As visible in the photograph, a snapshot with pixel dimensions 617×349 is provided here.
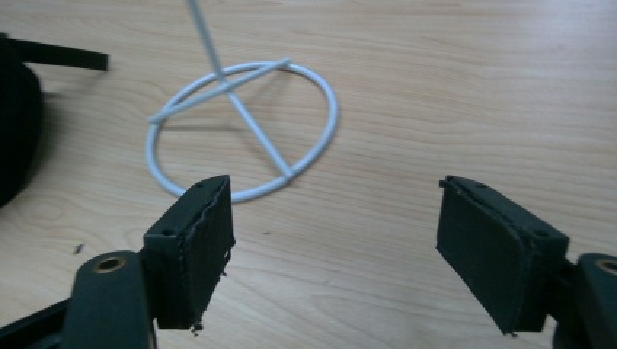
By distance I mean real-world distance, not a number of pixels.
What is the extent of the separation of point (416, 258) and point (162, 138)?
18.6 centimetres

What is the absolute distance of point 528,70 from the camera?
0.215m

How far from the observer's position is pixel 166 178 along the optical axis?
0.654 feet

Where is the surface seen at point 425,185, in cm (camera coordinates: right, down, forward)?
(6.4, 0.6, 17.1)

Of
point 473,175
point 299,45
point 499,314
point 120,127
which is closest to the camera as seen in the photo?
point 499,314

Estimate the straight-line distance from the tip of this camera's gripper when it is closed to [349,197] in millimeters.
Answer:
64

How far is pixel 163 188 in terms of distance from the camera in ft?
0.649

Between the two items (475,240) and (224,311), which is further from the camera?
(224,311)

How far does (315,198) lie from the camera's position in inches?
6.96

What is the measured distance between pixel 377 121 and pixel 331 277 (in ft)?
0.349

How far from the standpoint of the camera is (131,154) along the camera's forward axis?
0.221 meters

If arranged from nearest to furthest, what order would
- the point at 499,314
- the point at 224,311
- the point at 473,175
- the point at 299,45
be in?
the point at 499,314 < the point at 224,311 < the point at 473,175 < the point at 299,45

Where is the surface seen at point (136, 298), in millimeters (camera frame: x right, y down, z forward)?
(-29, 21, 53)

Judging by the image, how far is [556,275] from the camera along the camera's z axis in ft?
0.212

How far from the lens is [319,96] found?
0.751 feet

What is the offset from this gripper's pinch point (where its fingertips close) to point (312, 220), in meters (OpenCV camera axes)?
(-0.007, 0.018, 0.056)

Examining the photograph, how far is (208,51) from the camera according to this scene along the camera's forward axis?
19.1 centimetres

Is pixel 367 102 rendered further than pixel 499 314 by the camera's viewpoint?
Yes

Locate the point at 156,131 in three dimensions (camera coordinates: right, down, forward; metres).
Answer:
(-0.110, -0.031, 0.229)

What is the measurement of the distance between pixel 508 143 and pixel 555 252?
138 millimetres

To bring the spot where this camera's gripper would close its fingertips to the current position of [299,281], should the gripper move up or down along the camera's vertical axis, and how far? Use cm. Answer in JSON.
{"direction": "down", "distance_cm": 4.4}

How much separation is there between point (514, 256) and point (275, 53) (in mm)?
251

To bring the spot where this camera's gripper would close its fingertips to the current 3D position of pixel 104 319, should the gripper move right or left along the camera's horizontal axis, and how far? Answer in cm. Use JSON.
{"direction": "left", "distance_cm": 4.1}

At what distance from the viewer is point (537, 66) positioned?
8.50 inches

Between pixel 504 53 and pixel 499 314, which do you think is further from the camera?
pixel 504 53

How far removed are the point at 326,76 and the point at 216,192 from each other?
0.180 m

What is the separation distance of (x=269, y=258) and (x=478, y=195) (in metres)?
0.106
